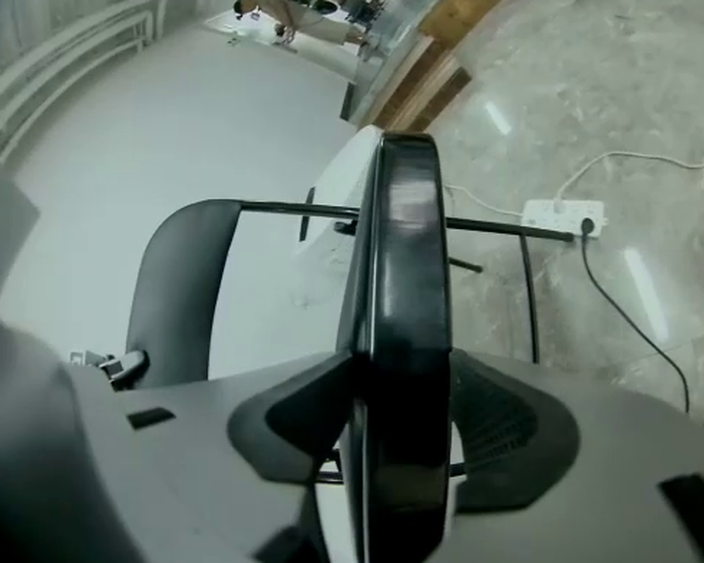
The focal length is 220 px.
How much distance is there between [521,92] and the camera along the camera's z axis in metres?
0.473

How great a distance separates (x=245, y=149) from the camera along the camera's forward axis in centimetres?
121.1

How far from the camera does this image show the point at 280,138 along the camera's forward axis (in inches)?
52.89

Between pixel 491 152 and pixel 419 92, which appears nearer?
pixel 491 152

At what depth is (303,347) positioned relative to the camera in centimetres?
105.0

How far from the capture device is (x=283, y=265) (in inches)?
44.31

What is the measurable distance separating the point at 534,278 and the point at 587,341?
0.218 metres

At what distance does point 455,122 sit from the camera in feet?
2.688

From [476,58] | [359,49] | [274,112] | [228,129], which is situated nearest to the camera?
[476,58]

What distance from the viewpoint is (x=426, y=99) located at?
0.906 meters

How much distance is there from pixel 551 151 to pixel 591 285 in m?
0.427

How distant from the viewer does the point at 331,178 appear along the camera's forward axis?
79.0 centimetres

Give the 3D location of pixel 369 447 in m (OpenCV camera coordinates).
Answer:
(0.005, 0.080, 0.093)

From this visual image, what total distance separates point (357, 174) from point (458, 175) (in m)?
0.507

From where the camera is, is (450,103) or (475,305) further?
(450,103)

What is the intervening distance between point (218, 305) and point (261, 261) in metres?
0.294

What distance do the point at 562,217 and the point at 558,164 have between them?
0.184 metres

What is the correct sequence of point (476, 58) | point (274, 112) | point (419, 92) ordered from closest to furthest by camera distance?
1. point (476, 58)
2. point (419, 92)
3. point (274, 112)

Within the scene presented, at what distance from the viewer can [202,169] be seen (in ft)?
3.493

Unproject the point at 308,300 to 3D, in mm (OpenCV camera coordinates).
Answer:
(-220, 96, 1130)

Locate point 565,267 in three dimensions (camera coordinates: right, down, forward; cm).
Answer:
(53.8, -1.7, 39.1)

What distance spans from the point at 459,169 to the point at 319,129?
130.2cm

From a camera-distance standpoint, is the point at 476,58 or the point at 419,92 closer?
the point at 476,58
